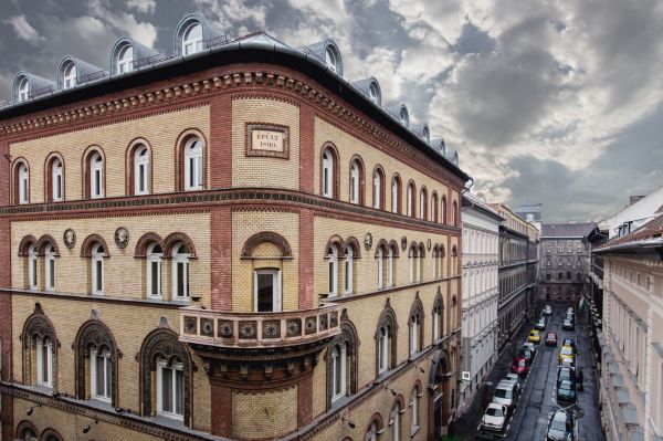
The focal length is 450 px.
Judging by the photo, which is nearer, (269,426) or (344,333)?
(269,426)

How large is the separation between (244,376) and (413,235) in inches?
538

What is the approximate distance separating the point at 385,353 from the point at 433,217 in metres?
9.66

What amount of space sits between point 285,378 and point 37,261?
41.8 ft

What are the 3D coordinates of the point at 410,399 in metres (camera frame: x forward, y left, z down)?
(23.81, -4.22, 9.56)

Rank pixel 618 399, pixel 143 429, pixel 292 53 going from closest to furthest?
1. pixel 292 53
2. pixel 143 429
3. pixel 618 399

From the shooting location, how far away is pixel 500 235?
51.2 meters

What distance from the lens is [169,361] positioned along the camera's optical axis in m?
15.1

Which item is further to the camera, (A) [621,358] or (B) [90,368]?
(A) [621,358]

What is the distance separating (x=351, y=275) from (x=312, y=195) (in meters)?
4.89

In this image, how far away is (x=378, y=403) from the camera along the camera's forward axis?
65.4ft

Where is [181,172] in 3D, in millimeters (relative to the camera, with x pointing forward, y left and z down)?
(14672, 4929, -1564)

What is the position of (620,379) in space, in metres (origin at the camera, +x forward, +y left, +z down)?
(21.39, -13.87, 7.64)

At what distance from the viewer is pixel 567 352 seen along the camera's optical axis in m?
47.5

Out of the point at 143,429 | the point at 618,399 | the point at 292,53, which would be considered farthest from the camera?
the point at 618,399

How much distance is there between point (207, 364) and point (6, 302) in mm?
12688

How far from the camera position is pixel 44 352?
19.1 meters

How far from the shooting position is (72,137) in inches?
680

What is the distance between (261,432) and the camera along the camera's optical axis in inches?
520

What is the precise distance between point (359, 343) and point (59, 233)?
13.0 meters

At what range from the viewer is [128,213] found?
15805mm

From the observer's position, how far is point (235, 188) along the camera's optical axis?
43.3 ft
